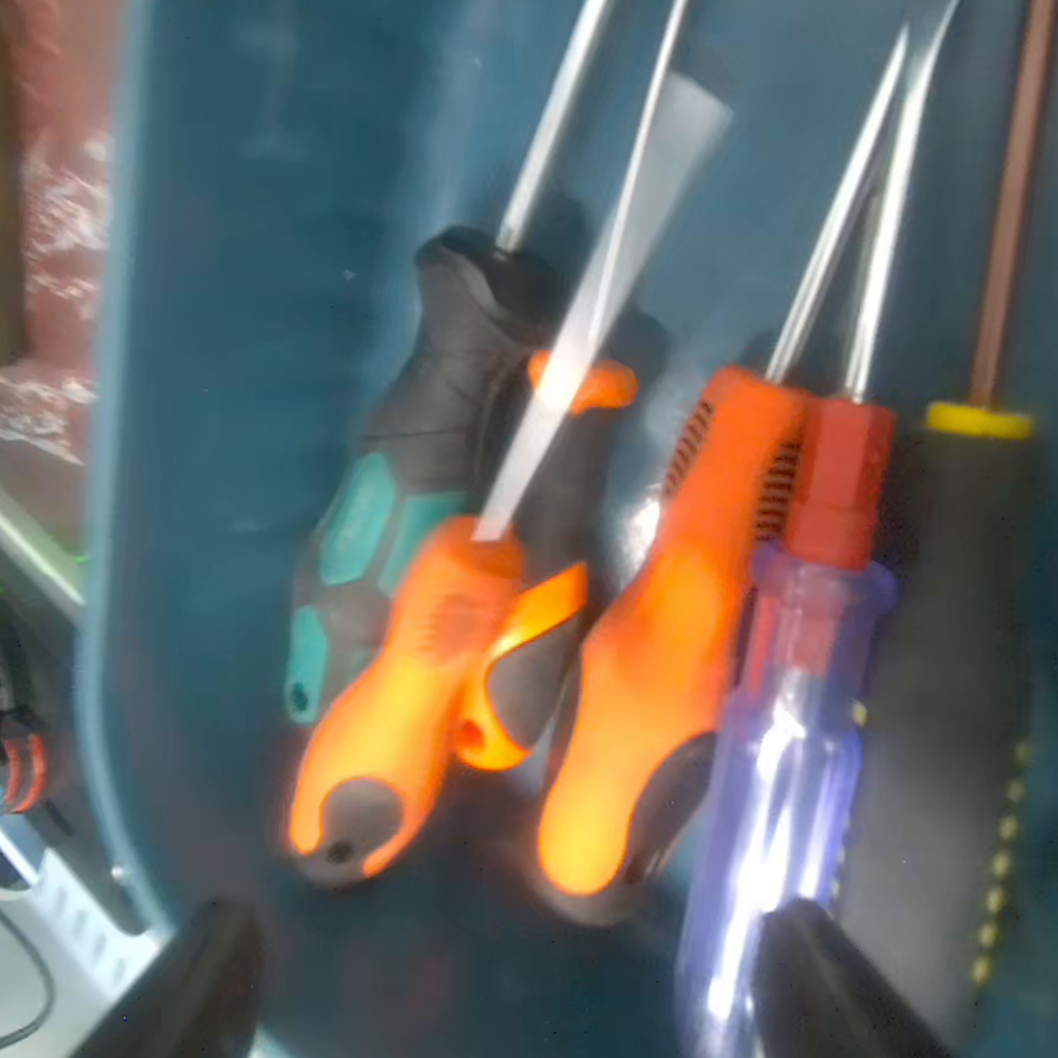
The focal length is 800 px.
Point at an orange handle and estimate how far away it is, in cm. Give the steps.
Location: (374, 762)
Opposite edges: (326, 886), (472, 521)
Size in the image = √((472 - 326)² + (886 - 521)²) = 393 px
Actual size ≈ 7.3 cm
Distance from the camera = focal length × actual size / size in the image = 800 × 7.3 / 393 = 14.9 cm
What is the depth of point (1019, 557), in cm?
11.6
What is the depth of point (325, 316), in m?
0.158
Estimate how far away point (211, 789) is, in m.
0.164
